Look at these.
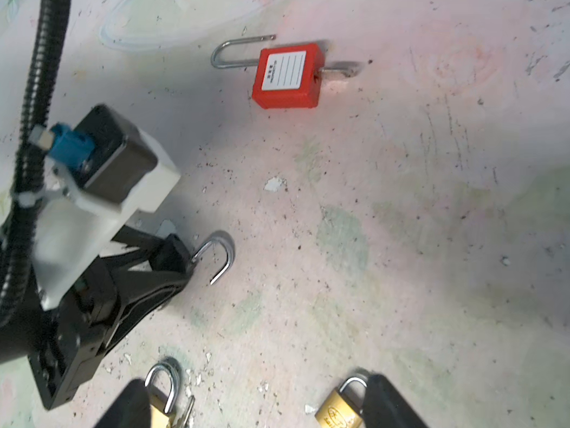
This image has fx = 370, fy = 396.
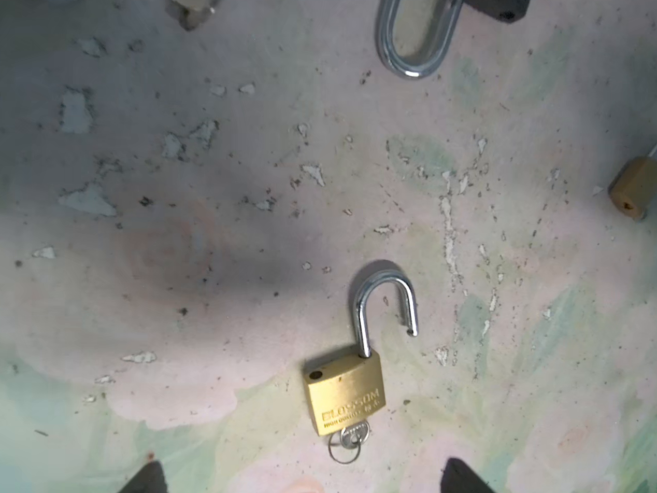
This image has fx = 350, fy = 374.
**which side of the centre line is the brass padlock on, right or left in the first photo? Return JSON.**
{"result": "left"}

